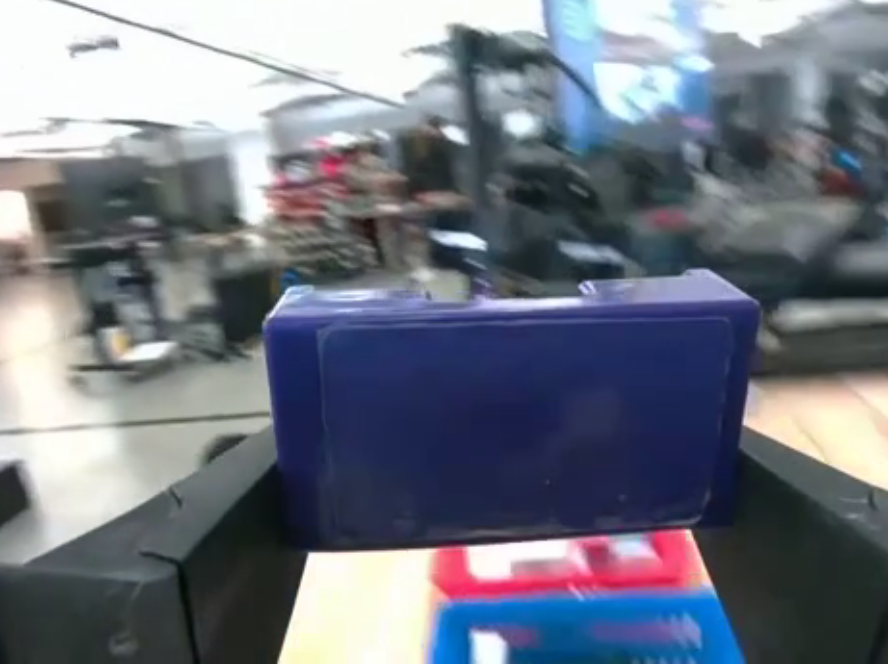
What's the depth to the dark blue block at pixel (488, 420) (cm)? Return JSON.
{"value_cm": 8.5}
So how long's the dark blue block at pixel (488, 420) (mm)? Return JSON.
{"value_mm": 64}
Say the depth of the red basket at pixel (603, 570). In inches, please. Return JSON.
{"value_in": 14.5}
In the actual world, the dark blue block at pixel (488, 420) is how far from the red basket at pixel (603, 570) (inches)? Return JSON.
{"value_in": 12.8}
